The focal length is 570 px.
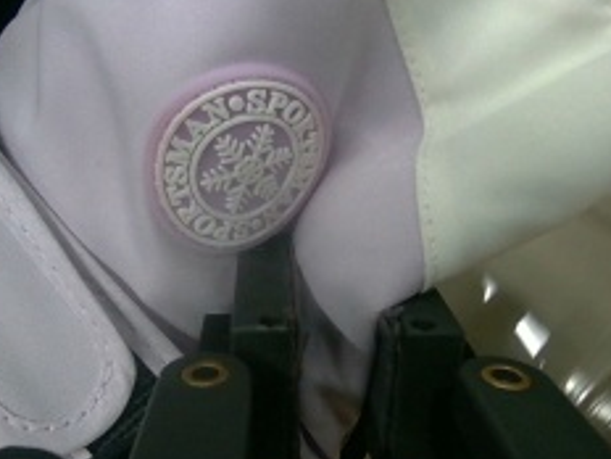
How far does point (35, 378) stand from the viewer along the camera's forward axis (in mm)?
72

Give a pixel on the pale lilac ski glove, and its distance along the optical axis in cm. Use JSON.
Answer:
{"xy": [101, 183], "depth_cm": 7.7}

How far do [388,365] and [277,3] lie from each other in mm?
48

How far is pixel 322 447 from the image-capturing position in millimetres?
86

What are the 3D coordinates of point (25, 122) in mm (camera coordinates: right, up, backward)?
(-39, 15, -77)

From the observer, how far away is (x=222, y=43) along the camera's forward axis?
70 mm

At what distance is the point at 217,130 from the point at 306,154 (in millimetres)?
13

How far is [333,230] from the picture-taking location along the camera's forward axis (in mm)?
82

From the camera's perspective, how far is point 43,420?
0.232 feet

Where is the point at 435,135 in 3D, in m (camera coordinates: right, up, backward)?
(0.017, 0.013, -0.080)

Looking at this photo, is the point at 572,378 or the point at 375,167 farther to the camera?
the point at 572,378

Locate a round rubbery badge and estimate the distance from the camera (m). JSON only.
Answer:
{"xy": [240, 164], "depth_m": 0.078}

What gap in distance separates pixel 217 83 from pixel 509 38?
39 millimetres

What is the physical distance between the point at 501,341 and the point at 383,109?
0.501ft

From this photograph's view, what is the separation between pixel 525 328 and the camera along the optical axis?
0.21m

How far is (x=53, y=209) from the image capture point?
0.08 m

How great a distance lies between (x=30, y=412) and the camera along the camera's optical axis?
7.1cm

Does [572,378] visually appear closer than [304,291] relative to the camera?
No
